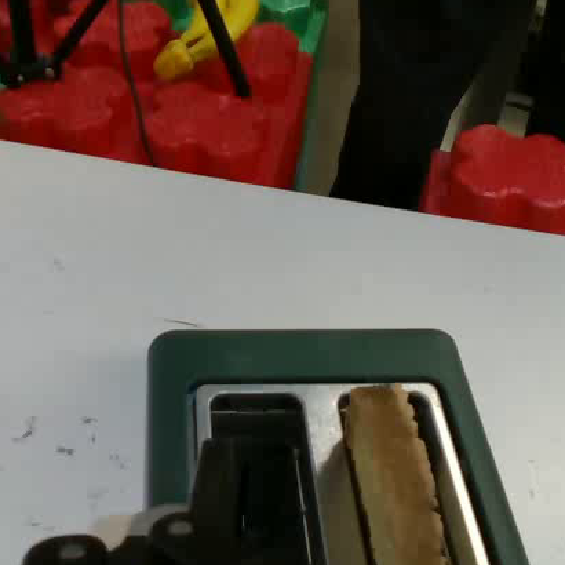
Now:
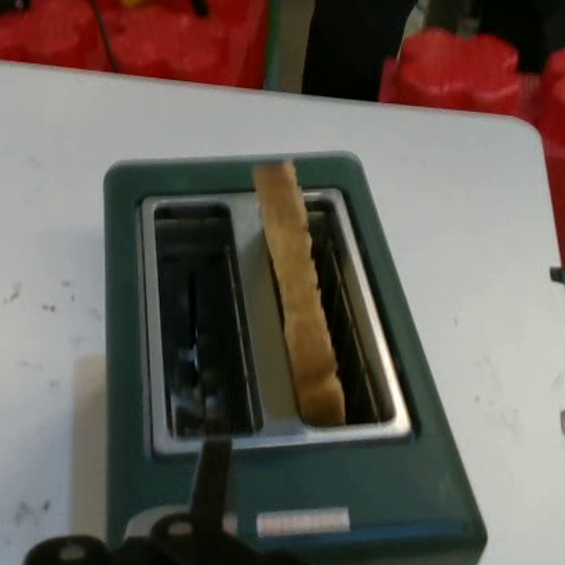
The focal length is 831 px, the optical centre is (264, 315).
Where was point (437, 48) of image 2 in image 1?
[493, 147]
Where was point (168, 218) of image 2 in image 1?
[227, 408]
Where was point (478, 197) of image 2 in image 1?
[551, 334]
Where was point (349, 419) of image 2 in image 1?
out of view
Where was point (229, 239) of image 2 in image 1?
[299, 439]
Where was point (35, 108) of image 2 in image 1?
[62, 201]
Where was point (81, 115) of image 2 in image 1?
[113, 212]
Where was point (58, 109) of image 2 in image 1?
[87, 204]
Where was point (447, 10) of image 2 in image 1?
[489, 92]
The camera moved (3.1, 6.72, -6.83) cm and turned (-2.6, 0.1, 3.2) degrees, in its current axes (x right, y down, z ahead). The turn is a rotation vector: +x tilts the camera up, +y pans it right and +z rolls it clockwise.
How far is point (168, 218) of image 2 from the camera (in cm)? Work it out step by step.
Same point in image 1: (227, 408)
Lens distortion: small
With the camera's turn undone = (227, 408) rotated by (2.6, -0.1, -3.2) degrees = (230, 372)
Shift in y = 372 - 218 = 154 px
Pixels from centre = 372 - 315 = 57 px
Depth = (focal length · move down - pixels from centre · move ahead) / shift = (831 · 6.72 - 57 · (-6.83)) / 154 = (5584.32 - (-389.31)) / 154 = 5973.63 / 154 = 38.8 cm
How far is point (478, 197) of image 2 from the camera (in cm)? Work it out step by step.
Same point in image 1: (551, 334)
Lens distortion: small
With the camera's turn undone = (551, 334) rotated by (2.6, -0.1, -3.2) degrees = (549, 280)
Shift in y = 280 - 197 = 83 px
Pixels from centre = 280 - 315 = -35 px
Depth = (focal length · move down - pixels from centre · move ahead) / shift = (831 · 6.72 - (-35) · (-6.83)) / 83 = (5584.32 - 239.05) / 83 = 5345.27 / 83 = 64.4 cm
